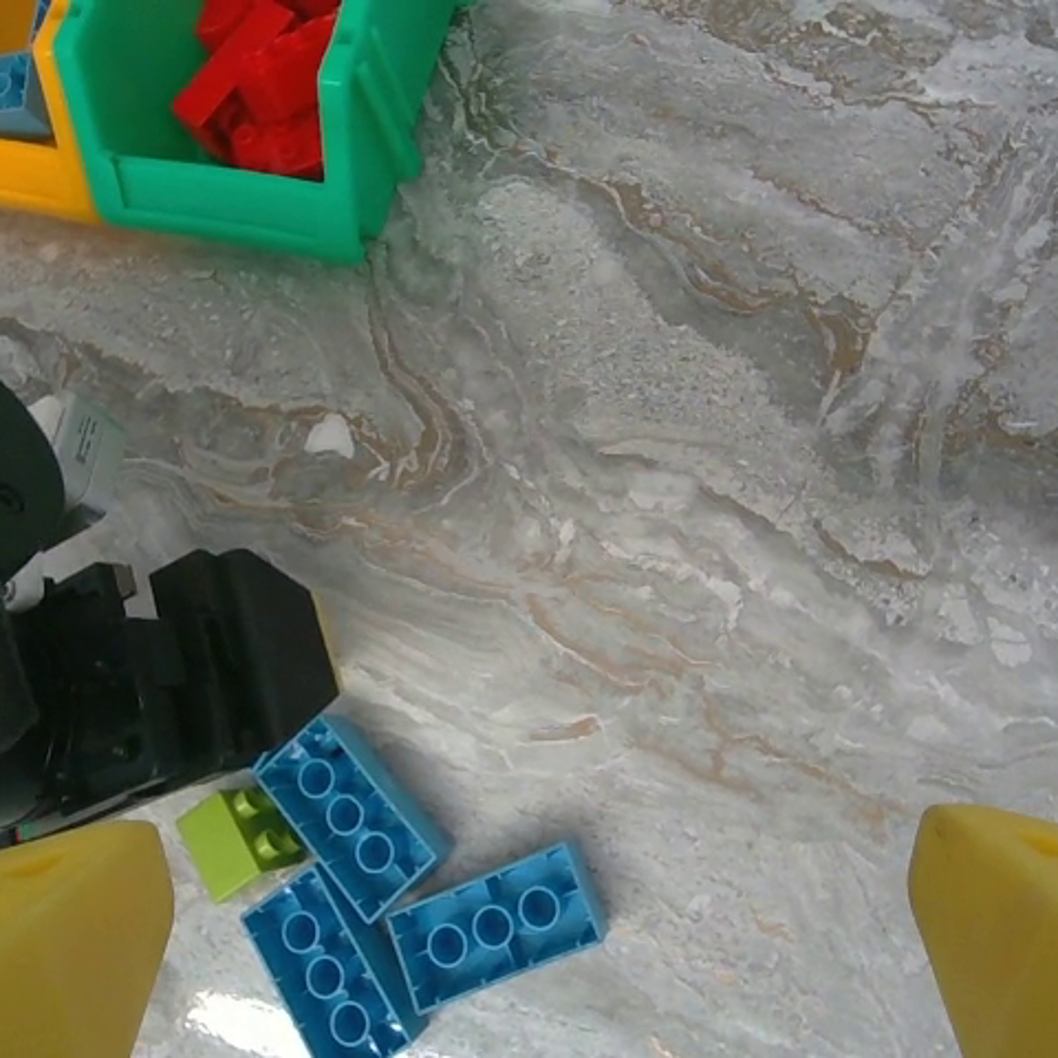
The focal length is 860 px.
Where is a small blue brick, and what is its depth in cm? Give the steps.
Pixel: (530, 913)
Opposite edges: (478, 881), (516, 975)
Apparent size = √((516 - 478)² + (975 - 881)²) = 101 px
Physical size ≈ 3.0 cm
Depth = focal length × physical size / apparent size = 860 × 3.0 / 101 = 25.5 cm
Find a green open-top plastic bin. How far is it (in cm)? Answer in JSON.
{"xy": [126, 54], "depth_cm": 33.8}
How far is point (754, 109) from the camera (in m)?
0.343
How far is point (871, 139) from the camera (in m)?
0.329
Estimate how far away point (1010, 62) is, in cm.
32.5
